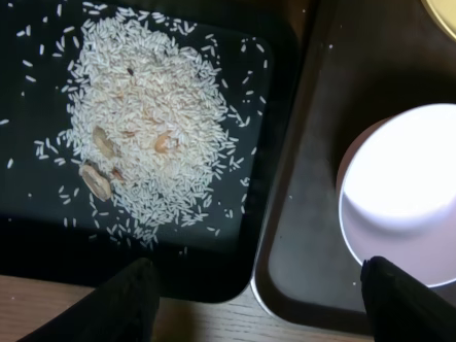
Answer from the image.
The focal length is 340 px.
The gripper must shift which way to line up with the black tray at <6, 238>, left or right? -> left
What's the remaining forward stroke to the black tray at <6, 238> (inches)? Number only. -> 4.5
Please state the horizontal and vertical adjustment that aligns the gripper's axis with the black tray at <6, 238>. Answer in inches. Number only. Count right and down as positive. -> (-7.1, 3.3)
